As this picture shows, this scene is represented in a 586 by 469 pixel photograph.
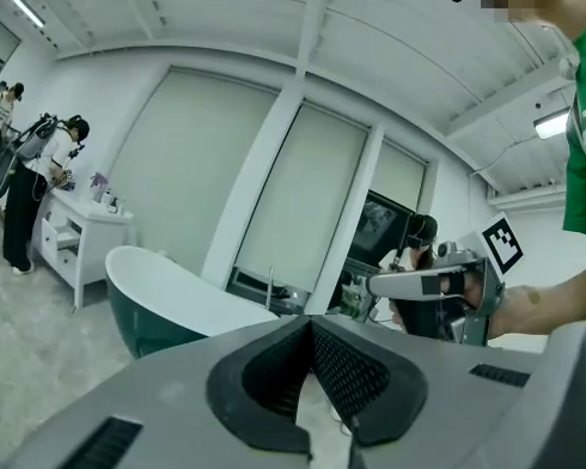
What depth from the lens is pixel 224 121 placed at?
162.5 cm

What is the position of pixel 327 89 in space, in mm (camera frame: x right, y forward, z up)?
(326, 1499, 1467)

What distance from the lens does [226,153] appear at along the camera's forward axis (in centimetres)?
163.3

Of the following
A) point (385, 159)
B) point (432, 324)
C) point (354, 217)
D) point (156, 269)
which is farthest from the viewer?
point (385, 159)

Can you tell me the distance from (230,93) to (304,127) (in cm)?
91.7

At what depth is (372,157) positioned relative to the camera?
5.158 ft

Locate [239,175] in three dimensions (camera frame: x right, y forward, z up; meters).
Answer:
(-0.459, 1.481, 0.504)

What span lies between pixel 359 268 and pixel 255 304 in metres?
1.105

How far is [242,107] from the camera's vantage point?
1.640 m

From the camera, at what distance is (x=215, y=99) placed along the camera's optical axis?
5.283ft

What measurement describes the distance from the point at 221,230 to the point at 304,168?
37.77 inches

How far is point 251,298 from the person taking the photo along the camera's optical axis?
1699 millimetres

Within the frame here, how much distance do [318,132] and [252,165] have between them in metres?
0.798

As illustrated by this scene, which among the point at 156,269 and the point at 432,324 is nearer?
the point at 432,324

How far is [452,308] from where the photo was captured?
15.5cm

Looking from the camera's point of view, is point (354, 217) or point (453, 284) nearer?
point (453, 284)

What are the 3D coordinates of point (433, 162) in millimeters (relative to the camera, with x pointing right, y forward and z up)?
(1642, 1686, 847)

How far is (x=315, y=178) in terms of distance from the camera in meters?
1.699

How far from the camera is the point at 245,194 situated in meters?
1.486

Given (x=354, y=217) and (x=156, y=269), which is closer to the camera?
(x=156, y=269)

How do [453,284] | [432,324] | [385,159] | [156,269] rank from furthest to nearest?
1. [385,159]
2. [156,269]
3. [432,324]
4. [453,284]

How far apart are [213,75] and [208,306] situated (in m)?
2.384

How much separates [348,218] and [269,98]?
1527mm
